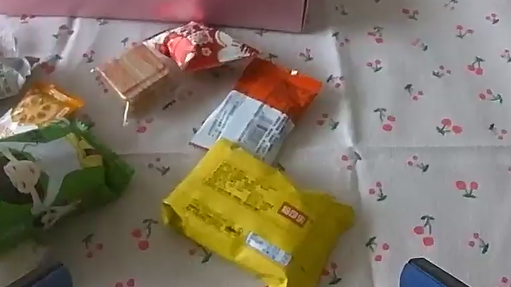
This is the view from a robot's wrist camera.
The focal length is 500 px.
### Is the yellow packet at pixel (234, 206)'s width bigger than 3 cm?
yes

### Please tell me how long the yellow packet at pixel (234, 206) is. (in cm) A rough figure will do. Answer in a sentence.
Taking its longest dimension, the yellow packet at pixel (234, 206) measures about 9 cm.

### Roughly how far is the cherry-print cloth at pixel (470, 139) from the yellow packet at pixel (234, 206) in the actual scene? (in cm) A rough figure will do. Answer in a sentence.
The estimated distance from the yellow packet at pixel (234, 206) to the cherry-print cloth at pixel (470, 139) is 16 cm.

